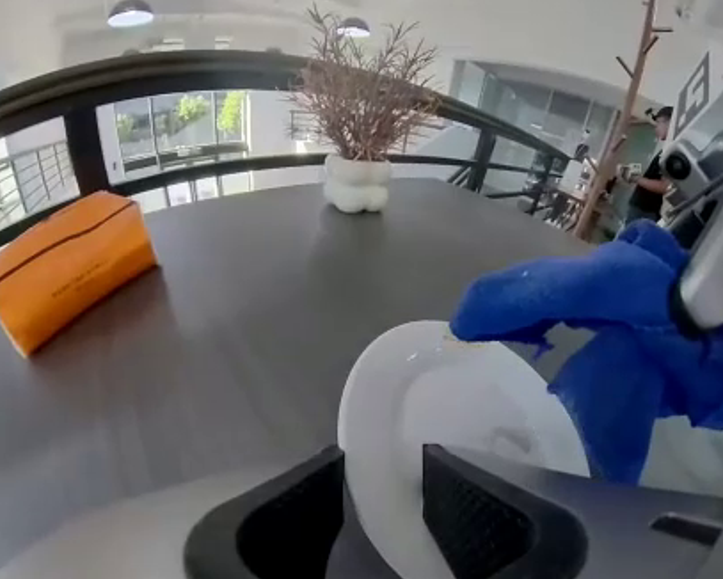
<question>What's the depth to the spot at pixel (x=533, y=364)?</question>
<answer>7.3 in</answer>
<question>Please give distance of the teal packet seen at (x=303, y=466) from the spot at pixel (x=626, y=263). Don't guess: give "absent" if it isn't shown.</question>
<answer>absent</answer>
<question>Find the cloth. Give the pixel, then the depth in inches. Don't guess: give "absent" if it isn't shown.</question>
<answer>(x=633, y=336), 3.0 in</answer>
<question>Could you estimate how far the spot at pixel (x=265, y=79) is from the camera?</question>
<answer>19.2 in</answer>
